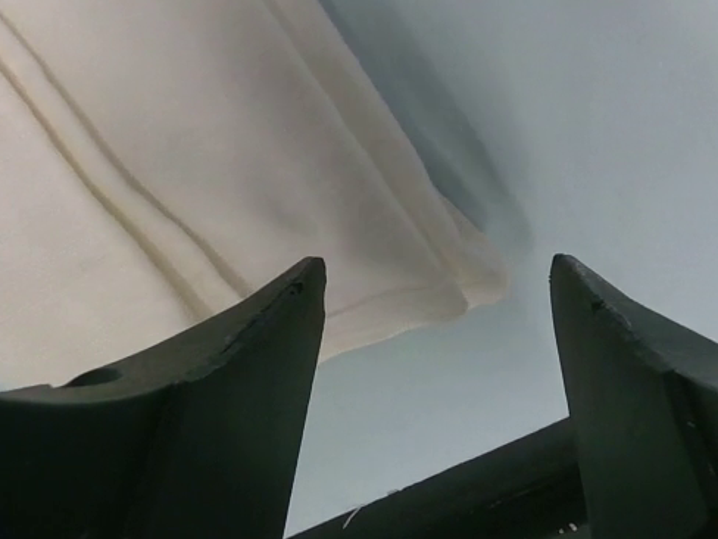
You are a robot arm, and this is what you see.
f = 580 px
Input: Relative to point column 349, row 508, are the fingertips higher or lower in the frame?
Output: Higher.
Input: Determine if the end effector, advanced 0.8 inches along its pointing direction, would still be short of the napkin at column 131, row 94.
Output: Yes.
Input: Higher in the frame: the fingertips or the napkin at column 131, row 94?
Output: The napkin at column 131, row 94.
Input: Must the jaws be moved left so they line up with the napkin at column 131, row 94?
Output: Yes.
